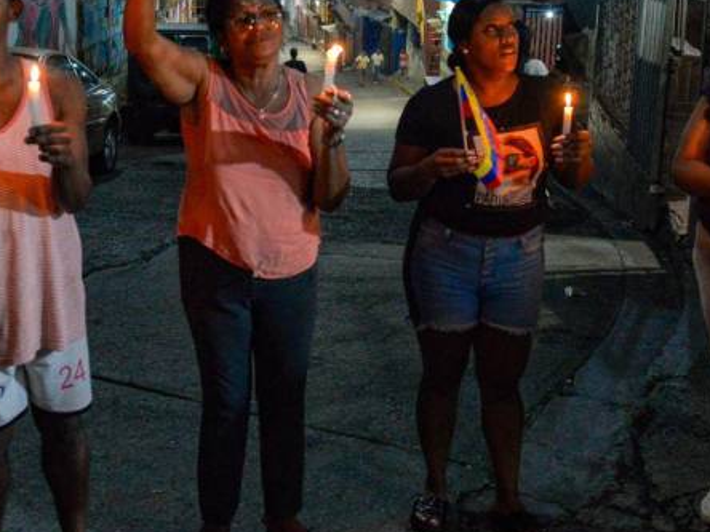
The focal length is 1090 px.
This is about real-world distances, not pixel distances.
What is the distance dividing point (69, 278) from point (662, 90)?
737 centimetres

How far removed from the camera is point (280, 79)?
3.44 m

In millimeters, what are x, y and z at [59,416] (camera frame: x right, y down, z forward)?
(-920, 470, 3362)

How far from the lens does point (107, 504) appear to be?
4.13 m

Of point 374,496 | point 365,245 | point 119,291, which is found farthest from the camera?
point 365,245

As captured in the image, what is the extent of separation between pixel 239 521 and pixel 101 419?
3.87ft

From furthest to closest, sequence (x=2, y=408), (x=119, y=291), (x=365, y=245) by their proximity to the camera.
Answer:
(x=365, y=245) > (x=119, y=291) > (x=2, y=408)

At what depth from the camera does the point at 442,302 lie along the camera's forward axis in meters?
3.81

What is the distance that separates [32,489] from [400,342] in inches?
101

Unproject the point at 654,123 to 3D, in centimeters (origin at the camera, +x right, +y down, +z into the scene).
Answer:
(265, -127, 987)

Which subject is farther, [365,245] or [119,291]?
[365,245]

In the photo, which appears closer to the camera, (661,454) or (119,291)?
(661,454)

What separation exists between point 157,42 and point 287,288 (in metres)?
0.87

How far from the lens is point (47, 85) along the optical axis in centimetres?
314

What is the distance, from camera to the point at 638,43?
421 inches

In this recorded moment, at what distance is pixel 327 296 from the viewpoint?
7.17m

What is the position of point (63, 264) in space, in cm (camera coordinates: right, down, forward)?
(-88, 0, 323)

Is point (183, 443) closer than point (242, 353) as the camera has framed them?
No

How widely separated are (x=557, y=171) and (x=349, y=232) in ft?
19.6

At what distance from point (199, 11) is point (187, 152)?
33909mm

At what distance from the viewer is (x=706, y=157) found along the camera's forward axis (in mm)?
3929

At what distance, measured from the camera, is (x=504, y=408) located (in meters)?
3.96

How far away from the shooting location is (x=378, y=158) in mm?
15461
